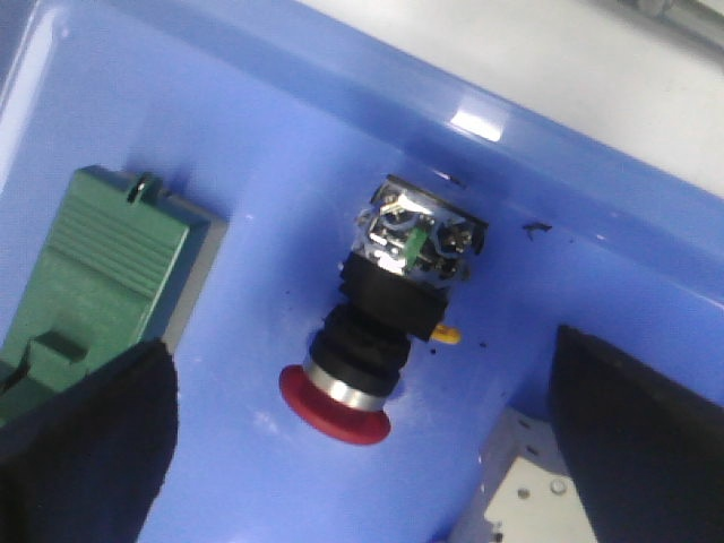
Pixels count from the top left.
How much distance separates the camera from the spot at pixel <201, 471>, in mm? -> 215
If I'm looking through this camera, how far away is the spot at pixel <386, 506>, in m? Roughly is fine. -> 0.20
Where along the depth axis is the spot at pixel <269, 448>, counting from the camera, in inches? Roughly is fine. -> 8
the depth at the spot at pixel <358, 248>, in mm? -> 174
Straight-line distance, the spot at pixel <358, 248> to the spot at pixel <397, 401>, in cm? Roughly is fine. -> 6
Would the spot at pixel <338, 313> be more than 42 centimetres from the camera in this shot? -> No
